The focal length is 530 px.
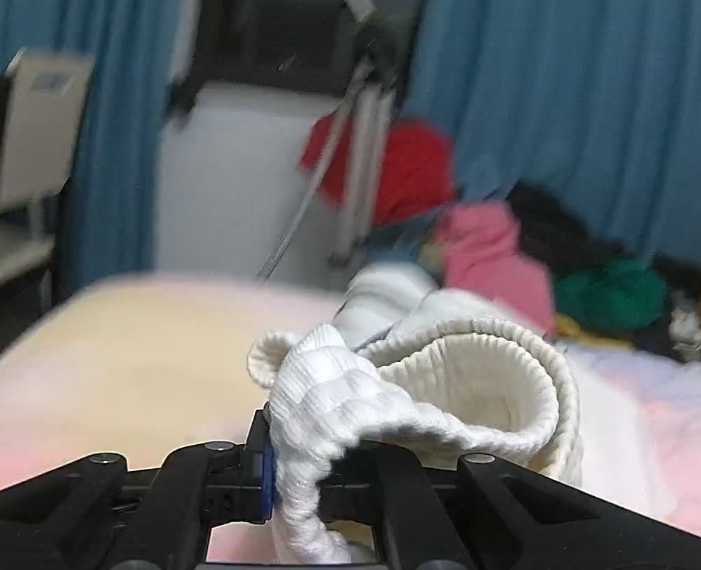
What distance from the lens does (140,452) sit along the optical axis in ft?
1.209

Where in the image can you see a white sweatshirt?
[434, 390]

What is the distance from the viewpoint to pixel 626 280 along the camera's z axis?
1.398m

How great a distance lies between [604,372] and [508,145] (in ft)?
4.337

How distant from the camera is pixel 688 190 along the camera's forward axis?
1.785 m

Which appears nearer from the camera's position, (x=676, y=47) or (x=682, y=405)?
(x=682, y=405)

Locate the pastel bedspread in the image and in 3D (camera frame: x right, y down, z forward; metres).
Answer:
[118, 369], at (-0.222, 0.081, 0.469)

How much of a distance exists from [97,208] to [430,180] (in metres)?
1.284

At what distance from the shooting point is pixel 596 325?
4.301ft

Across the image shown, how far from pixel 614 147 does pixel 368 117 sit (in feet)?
3.705

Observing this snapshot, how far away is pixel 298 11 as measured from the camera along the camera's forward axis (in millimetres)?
1852

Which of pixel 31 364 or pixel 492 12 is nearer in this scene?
pixel 31 364

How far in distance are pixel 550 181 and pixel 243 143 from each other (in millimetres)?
1154

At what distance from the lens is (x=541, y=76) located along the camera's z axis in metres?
1.678

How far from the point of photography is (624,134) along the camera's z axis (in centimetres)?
176.7

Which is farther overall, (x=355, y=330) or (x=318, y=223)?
(x=318, y=223)

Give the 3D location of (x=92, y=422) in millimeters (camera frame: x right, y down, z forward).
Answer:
(-210, 113, 387)

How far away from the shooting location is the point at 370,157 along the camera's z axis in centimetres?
144.6

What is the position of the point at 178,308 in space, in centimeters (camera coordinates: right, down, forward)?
(-20.4, 2.7, 60.5)
